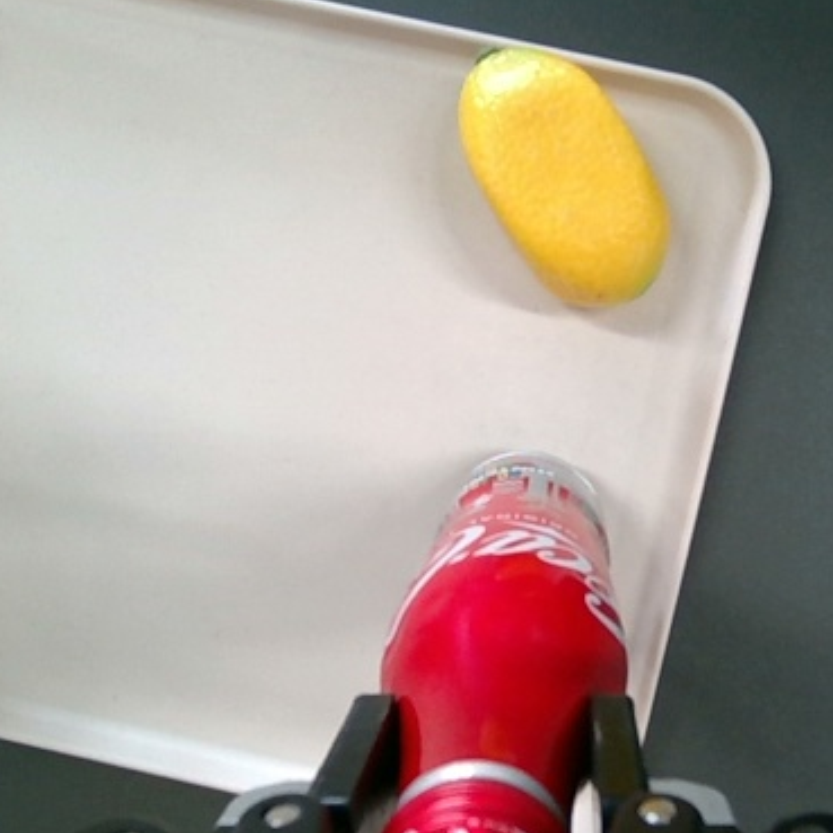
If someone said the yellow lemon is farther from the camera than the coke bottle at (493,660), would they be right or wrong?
right

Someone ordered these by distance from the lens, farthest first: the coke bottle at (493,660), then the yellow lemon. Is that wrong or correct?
wrong

